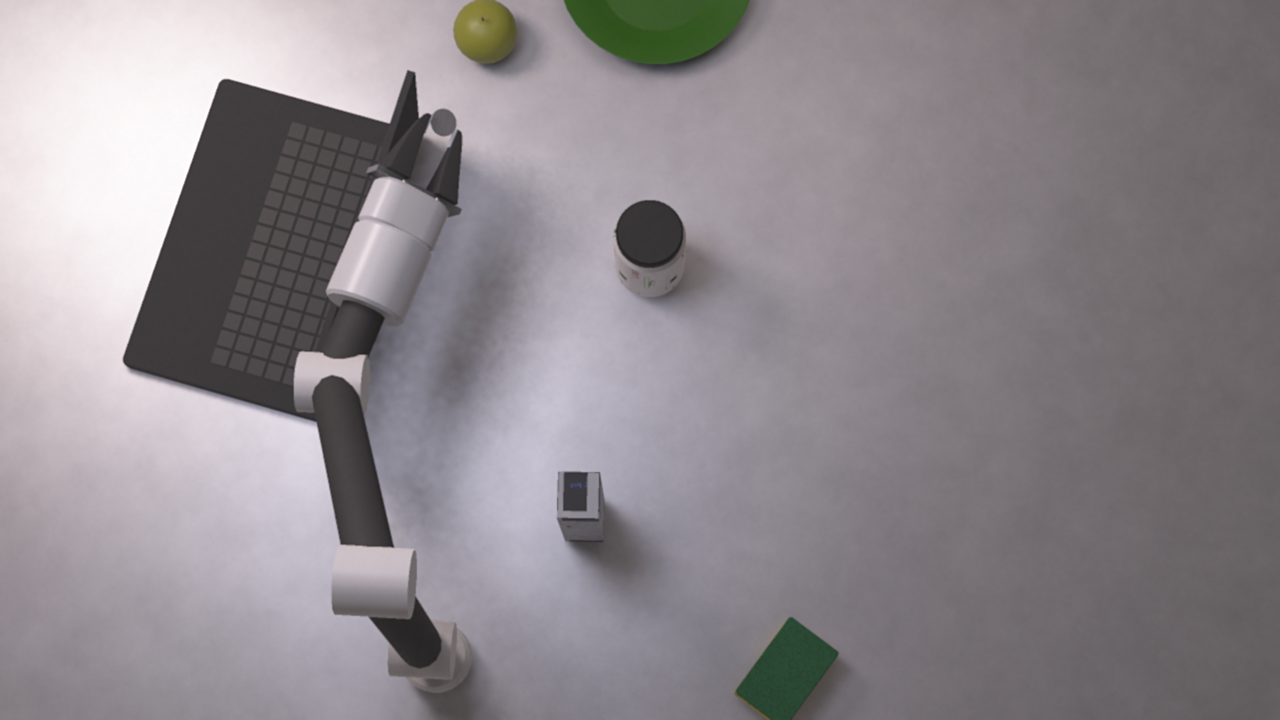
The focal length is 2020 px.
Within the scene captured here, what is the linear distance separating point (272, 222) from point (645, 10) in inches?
17.52

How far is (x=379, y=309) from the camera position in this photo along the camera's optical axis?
172.5 cm

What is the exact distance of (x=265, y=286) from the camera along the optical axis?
2040 millimetres

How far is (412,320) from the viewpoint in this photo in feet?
6.710

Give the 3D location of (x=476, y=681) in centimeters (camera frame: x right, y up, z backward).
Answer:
(-16.0, -31.4, -197.1)

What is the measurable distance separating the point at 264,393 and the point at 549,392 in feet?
0.935

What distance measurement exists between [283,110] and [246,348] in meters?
0.253

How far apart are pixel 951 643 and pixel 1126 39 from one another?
0.657 m

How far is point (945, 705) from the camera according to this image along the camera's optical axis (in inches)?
77.32

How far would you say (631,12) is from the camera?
2.107 m

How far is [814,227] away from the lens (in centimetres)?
206.3

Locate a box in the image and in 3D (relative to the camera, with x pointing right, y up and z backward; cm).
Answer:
(580, 506), at (-5.4, -13.2, -182.3)

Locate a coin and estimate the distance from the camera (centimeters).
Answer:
[443,122], 179.3 centimeters

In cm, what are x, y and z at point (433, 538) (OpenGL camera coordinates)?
(-20.5, -17.7, -200.0)

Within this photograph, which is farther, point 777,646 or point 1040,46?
point 1040,46

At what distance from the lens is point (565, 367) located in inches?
80.09

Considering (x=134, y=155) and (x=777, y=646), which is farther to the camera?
(x=134, y=155)

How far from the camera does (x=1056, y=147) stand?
2078 mm
